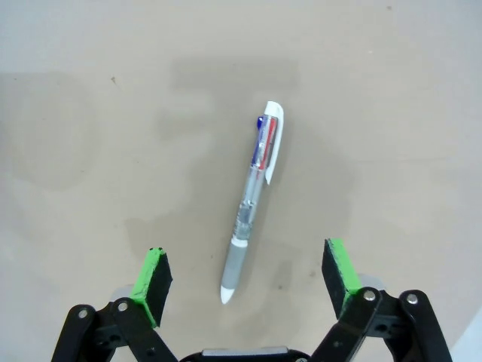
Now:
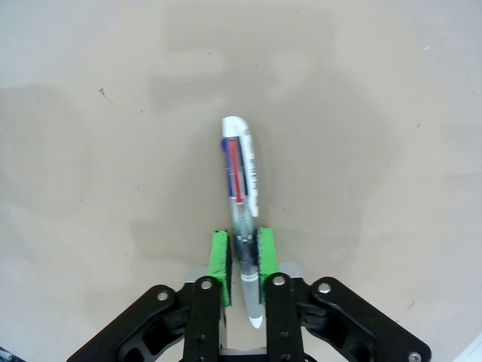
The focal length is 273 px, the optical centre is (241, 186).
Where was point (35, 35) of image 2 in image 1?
[61, 30]
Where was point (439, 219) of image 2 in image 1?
[397, 200]
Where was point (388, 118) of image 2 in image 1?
[340, 107]
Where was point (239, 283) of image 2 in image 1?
[215, 255]
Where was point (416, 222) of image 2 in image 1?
[375, 202]
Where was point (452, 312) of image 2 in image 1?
hidden
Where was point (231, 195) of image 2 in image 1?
moved
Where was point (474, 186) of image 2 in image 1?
[428, 172]
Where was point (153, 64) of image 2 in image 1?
[156, 60]
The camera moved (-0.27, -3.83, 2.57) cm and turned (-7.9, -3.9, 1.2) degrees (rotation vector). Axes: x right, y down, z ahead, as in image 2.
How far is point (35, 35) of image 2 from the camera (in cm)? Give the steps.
In image 1: (61, 30)
Lens distortion: too large to triangulate
Depth by eye ≈ 9.9 cm
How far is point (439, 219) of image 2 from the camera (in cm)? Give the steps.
In image 1: (397, 200)
Lens distortion: too large to triangulate
Depth by eye ≈ 14.9 cm
